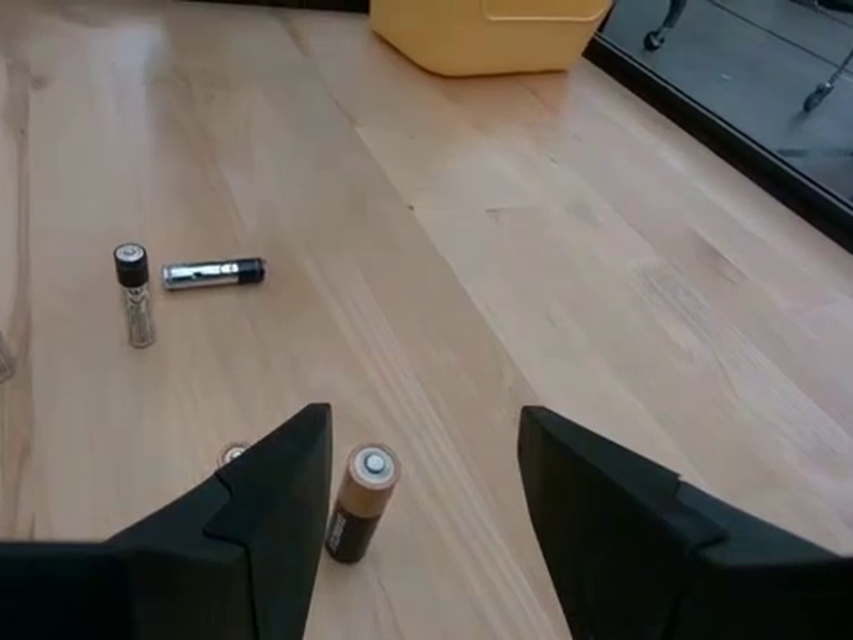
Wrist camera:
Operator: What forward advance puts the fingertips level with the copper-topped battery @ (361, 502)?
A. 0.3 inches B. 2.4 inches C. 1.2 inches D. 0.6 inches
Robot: C. 1.2 inches
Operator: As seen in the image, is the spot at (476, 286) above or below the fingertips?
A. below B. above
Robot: B. above
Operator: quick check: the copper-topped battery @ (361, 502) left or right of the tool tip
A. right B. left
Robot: B. left
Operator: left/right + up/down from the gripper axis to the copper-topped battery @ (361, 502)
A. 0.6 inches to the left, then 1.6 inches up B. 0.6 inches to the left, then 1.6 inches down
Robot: B. 0.6 inches to the left, then 1.6 inches down
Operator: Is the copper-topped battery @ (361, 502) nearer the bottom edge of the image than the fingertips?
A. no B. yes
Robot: B. yes
